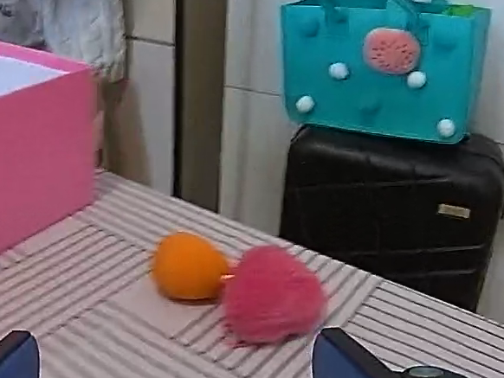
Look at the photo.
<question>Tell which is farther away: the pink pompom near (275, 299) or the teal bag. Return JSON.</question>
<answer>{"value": "teal bag"}</answer>
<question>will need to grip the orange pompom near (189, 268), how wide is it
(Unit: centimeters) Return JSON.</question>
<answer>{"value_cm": 4.5}</answer>
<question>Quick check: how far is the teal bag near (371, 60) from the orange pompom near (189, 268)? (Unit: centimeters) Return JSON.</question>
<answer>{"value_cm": 64.4}</answer>
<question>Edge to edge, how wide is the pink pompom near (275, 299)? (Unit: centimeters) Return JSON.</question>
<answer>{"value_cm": 5.7}</answer>
